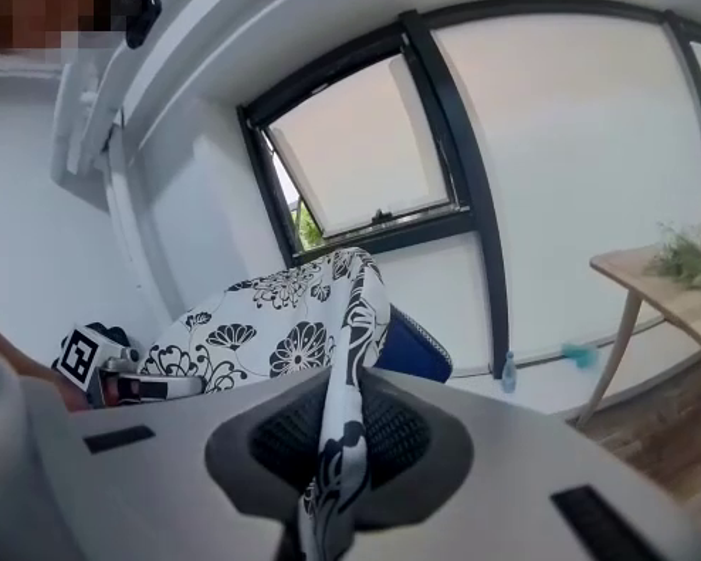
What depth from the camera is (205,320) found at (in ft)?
0.892

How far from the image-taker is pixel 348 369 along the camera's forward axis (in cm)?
10.3

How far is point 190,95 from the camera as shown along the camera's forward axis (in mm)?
540

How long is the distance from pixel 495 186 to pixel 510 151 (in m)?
0.132

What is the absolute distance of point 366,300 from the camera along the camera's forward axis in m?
0.122

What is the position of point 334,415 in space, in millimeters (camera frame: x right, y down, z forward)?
(-7, 61, 89)

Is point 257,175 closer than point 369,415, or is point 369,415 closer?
point 369,415

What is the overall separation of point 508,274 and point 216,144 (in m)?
1.234

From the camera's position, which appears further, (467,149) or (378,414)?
(467,149)

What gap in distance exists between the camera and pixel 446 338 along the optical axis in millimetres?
933

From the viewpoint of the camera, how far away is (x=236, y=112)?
0.720m

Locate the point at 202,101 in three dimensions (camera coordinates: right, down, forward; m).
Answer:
(-0.606, -0.705, 0.584)

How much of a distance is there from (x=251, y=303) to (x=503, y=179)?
2.611ft

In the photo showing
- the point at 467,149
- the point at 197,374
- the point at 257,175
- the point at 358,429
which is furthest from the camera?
the point at 257,175

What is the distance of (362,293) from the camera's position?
0.124m

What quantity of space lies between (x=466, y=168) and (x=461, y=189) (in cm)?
8.2

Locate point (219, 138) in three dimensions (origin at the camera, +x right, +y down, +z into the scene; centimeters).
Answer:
(-52.6, -55.1, 66.1)

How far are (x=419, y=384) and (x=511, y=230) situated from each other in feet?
2.652

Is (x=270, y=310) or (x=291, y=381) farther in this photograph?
(x=270, y=310)

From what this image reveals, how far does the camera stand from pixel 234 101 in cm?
70.7

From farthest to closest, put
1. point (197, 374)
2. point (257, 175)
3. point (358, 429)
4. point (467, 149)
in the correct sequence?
point (257, 175), point (467, 149), point (197, 374), point (358, 429)

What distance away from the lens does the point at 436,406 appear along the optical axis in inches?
2.65

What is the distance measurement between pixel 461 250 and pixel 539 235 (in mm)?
298
